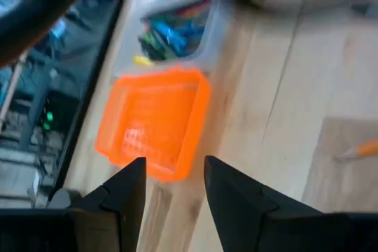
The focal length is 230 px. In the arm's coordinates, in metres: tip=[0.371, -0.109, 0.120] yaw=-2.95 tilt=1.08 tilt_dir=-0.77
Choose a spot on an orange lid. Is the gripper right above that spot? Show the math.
Orange lid: pixel (154, 122)
Spot straight below the gripper: (279, 197)
Gap right in the image ≈ -0.151 m
Gap up in the image ≈ 0.127 m
Image right, in the arm's axes = (cos(yaw), sin(yaw)) = (cos(-2.95), sin(-2.95)) = (-0.982, -0.190)
Image up, in the arm's axes = (-sin(yaw), cos(yaw)) = (0.190, -0.982)
Move = gap right × image right + gap up × image up = -0.151 × (-0.982, -0.190) + 0.127 × (0.190, -0.982) = (0.172, -0.096) m
Goal = tip + move = (0.371, -0.109) + (0.172, -0.096) = (0.543, -0.205) m
Distance to move = √(0.172² + (-0.096)²) = 0.197 m
Lined up (within 0.02 m)? 0.197 ≥ 0.02, so no
